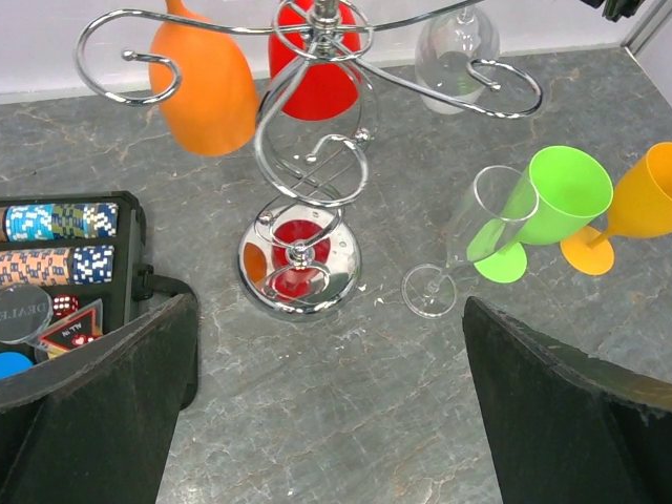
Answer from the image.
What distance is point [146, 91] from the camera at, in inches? 24.9in
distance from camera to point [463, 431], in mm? 475mm
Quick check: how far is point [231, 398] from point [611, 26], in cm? 86.5cm
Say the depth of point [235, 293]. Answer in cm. 51.5cm
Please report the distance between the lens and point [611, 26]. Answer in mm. 786mm
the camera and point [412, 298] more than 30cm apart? yep
